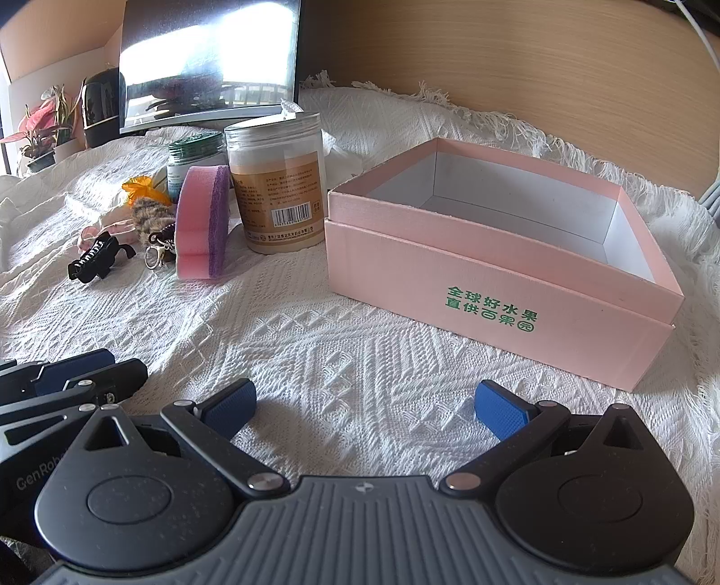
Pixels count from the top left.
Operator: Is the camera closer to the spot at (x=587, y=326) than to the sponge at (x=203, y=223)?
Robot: Yes
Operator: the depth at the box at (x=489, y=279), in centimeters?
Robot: 15.0cm
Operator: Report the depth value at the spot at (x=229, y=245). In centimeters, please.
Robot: 26.0cm
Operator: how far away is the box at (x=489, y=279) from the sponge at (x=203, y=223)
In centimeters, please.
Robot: 17.8cm
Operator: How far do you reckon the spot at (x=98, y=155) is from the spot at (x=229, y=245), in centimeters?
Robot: 60.4cm
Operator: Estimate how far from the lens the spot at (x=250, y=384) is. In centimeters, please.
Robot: 13.2cm
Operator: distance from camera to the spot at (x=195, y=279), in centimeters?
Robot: 22.3cm
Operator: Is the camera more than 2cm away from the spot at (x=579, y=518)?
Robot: Yes
